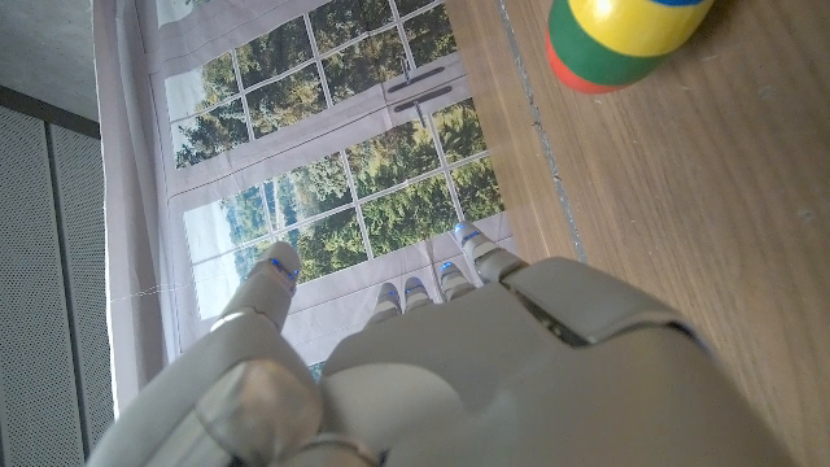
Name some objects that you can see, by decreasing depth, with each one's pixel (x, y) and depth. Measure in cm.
window print curtain: [348, 134], 63.3 cm
colorful striped toy: [594, 46], 12.2 cm

